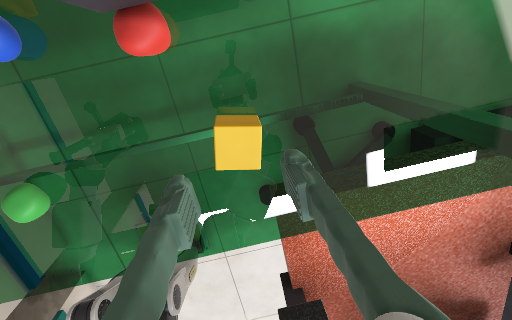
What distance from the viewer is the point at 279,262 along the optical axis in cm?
139.6

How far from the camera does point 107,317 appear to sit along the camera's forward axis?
3.43 inches

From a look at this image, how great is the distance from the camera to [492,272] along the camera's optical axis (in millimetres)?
715

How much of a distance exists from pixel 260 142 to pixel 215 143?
52mm

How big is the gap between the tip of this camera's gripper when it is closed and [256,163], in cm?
14.1

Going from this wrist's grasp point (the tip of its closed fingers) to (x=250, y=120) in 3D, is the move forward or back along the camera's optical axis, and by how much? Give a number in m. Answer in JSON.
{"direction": "forward", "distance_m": 0.145}

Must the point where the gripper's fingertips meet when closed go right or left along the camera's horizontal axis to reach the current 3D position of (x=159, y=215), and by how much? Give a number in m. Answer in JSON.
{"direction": "left", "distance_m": 0.040}

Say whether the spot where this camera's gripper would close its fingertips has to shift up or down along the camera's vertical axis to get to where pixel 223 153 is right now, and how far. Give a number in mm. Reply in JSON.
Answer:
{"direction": "up", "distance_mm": 24}

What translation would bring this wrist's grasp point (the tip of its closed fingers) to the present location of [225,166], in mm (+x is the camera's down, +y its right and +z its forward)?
(-9, -25, 138)

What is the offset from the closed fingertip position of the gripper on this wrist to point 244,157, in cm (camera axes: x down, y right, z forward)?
(-2.0, -0.3, 13.6)

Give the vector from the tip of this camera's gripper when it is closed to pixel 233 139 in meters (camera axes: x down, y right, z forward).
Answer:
(-0.040, -0.015, 0.126)

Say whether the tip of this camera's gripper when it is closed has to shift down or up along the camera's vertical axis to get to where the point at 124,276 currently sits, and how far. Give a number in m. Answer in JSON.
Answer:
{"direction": "down", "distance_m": 0.029}

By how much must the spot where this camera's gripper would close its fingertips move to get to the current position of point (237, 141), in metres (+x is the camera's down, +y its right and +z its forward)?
(-0.038, -0.010, 0.127)

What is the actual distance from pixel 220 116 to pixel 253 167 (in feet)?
0.261

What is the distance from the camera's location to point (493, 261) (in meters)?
0.699

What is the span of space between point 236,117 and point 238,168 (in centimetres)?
6.6

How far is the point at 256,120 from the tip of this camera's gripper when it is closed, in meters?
0.159

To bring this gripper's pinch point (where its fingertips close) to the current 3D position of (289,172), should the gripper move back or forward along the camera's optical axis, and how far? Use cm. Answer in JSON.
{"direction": "back", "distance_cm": 2.3}

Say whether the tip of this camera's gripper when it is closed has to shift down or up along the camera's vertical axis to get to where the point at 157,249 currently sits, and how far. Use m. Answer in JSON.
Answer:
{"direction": "down", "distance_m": 0.023}

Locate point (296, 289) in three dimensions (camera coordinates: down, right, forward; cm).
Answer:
(33.0, 10.3, 67.0)
